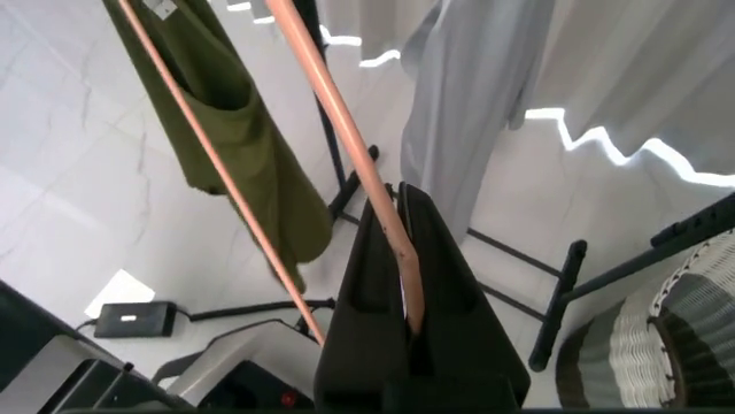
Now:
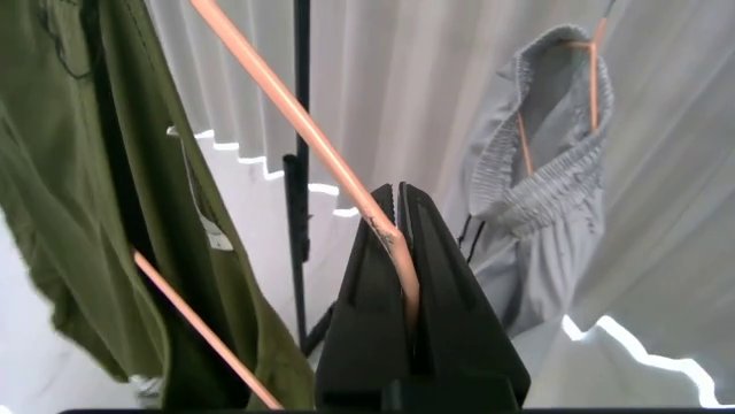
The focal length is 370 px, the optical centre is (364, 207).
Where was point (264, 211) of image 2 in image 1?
[291, 70]
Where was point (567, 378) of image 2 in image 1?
[604, 201]
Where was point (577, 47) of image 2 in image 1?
out of view
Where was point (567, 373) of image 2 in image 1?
[605, 196]
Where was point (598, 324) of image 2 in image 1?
[645, 147]
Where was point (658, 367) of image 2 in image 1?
[706, 184]
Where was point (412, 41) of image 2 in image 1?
out of view
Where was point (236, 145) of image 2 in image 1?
[250, 4]
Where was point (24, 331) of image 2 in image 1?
[109, 200]
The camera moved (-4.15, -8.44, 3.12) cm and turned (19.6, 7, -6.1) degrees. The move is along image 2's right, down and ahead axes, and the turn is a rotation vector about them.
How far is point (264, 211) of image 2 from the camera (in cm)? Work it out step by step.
Same point in image 1: (291, 70)
Lens distortion: small
Without the rotation = (291, 70) rotated by (-19.6, -7, 6.1) degrees = (257, 191)
Shift in y = 191 − 211 = -20 px
Pixels from centre = 191 − 207 = -16 px
Depth = (focal length × move down − pixels from centre × move ahead) / shift = (370 × (-8.44) − (-16) × 3.12) / (-20) = (-3122.8 − (-49.92)) / (-20) = -3072.88 / (-20) = 153.6 cm
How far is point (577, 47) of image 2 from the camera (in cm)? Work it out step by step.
Same point in image 1: out of view, so can't triangulate
Depth by eye ≈ 34.7 cm
